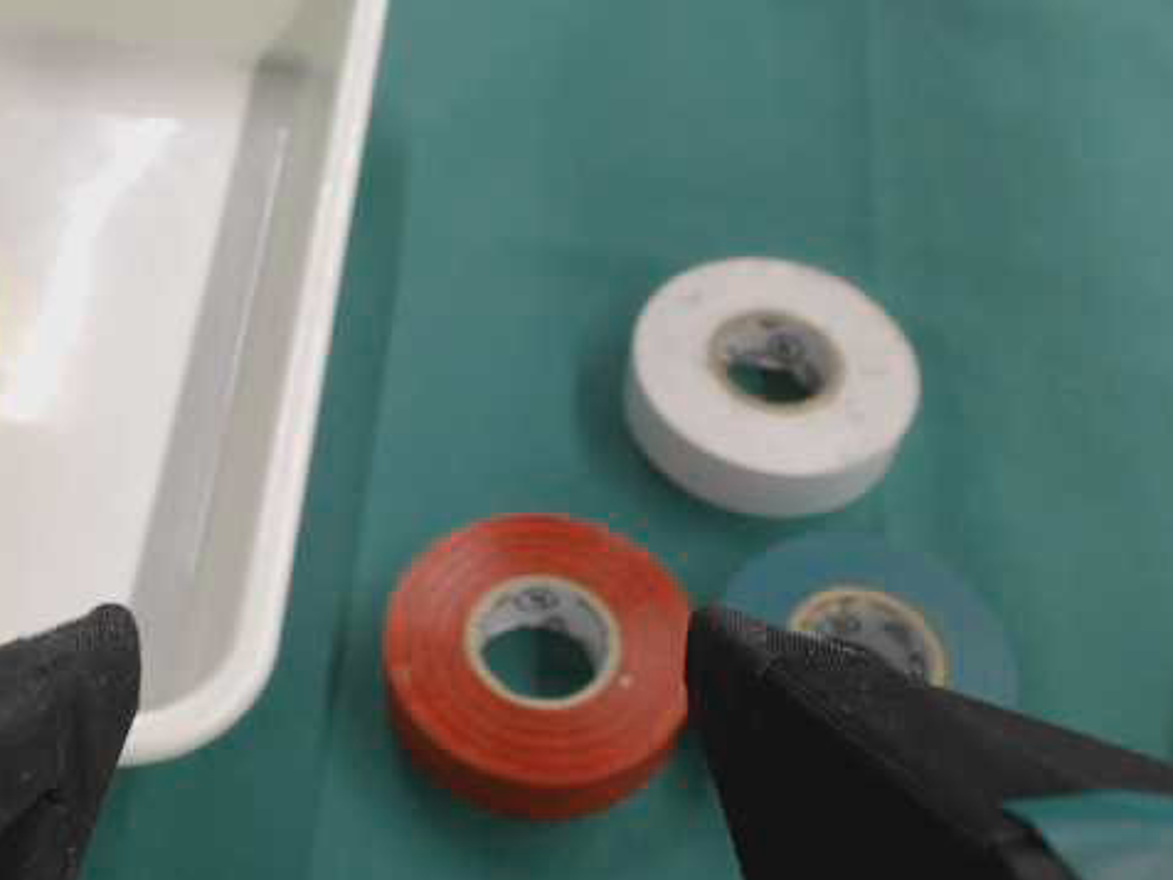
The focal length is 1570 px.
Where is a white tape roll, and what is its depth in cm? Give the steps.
Location: (802, 454)
Edge pixels: (632, 365), (916, 412)
Apparent size = sqrt((916 - 632)^2 + (412 - 365)^2) = 288 px
Actual size ≈ 7.5 cm
Distance from the camera = focal length * actual size / apparent size = 1570 * 7.5 / 288 = 40.9 cm
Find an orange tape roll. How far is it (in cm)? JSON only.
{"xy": [528, 757], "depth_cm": 34.6}
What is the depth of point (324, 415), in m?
0.422
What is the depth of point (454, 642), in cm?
36.3
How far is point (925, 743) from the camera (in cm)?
11.5
